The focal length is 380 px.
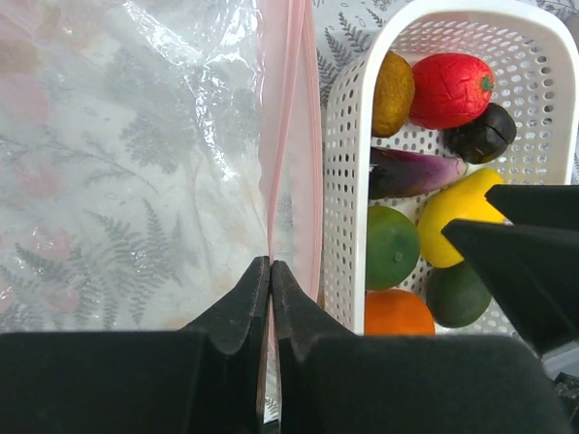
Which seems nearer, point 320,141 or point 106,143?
point 106,143

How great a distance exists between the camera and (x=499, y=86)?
0.385 m

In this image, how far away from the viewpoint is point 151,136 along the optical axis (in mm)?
273

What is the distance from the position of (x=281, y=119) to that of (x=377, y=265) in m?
0.143

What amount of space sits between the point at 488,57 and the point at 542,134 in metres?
0.090

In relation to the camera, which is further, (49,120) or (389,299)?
(389,299)

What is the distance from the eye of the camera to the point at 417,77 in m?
0.327

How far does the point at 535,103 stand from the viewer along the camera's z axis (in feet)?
1.205

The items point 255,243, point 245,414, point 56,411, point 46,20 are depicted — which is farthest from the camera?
point 255,243

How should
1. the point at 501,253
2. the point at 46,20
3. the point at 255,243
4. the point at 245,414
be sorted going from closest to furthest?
the point at 245,414, the point at 501,253, the point at 46,20, the point at 255,243

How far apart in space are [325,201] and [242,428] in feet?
0.907

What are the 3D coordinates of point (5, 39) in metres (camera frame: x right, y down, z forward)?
(-0.174, -0.109, 0.225)

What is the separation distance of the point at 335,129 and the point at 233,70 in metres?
0.092

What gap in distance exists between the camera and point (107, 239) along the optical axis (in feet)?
0.891

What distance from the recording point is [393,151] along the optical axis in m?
0.325

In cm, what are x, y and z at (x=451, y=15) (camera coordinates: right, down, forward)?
(11.5, -14.3, 27.4)

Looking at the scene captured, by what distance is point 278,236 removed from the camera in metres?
0.335

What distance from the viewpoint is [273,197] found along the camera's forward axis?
326mm

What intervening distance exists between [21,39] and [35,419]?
27.8cm

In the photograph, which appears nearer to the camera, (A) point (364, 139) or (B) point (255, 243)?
(A) point (364, 139)

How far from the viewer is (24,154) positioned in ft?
0.785

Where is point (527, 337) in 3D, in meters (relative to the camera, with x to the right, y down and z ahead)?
(0.125, 0.064, 0.203)

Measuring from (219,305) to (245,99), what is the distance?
0.235 m
